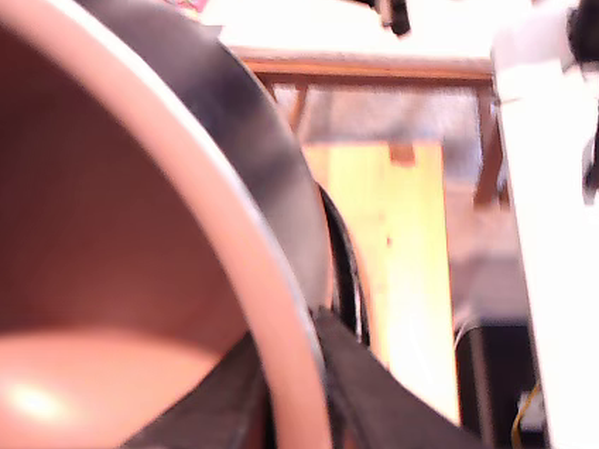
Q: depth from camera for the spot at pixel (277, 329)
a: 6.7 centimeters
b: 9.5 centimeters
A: b
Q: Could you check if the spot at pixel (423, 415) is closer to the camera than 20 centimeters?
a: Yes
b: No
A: a
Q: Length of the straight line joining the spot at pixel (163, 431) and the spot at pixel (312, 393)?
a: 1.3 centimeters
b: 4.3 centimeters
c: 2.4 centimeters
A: c
